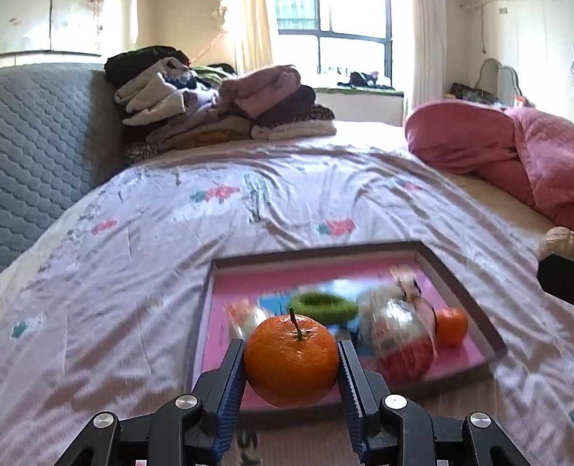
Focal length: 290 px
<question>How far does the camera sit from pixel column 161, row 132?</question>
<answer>118.8 centimeters</answer>
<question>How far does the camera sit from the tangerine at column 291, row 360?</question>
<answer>9.2 centimeters</answer>
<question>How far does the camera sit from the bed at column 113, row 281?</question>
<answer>37.9 centimeters</answer>
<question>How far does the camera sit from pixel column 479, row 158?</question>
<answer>71.6 centimeters</answer>
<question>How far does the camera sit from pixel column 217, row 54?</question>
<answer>229.0 centimeters</answer>
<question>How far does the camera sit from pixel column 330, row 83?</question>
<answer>279.7 centimeters</answer>
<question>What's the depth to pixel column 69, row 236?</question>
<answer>51.8 centimeters</answer>
